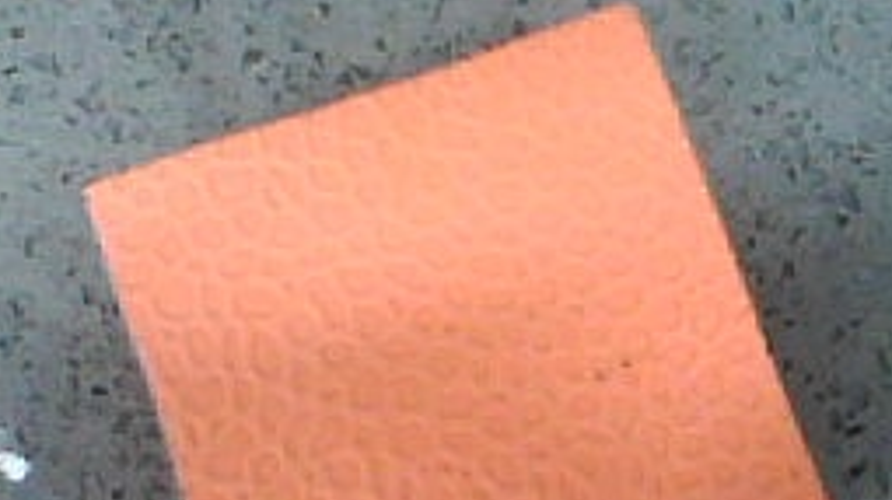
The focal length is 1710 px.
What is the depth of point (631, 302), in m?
0.168
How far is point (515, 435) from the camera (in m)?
0.165
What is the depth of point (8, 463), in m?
0.221
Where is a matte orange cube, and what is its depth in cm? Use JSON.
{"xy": [484, 435], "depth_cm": 16.4}
